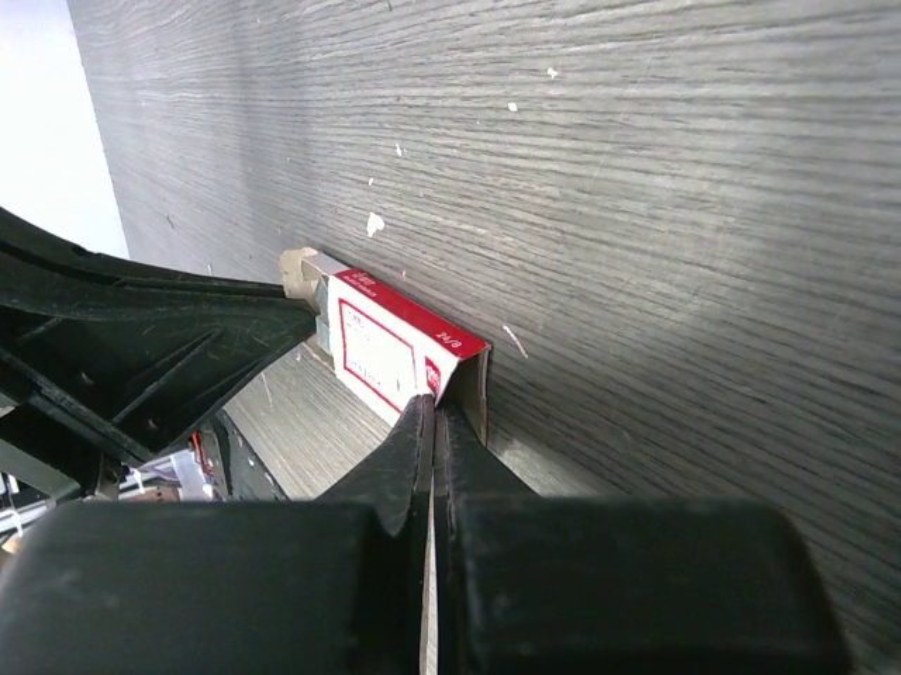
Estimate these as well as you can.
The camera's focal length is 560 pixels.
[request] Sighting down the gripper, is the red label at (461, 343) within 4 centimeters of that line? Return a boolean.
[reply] True
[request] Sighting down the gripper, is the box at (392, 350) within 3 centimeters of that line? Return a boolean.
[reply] True
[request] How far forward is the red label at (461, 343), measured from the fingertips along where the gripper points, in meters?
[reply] 0.006 meters.
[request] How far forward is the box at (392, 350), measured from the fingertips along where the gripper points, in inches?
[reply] 0.7 inches.
